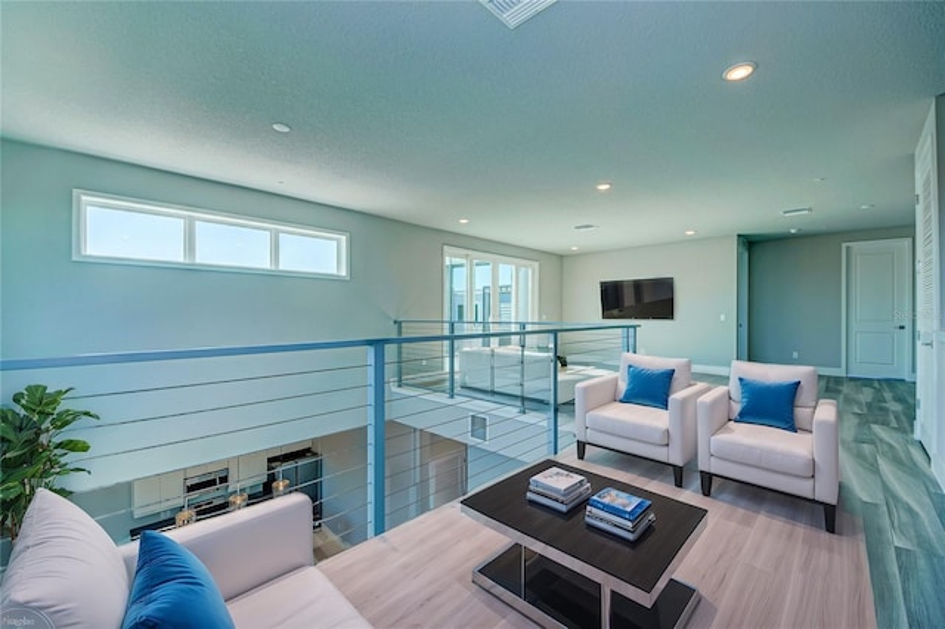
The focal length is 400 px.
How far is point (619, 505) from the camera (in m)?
1.567
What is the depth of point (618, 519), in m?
1.524
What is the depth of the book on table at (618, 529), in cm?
151.7
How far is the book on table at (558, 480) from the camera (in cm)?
177.3
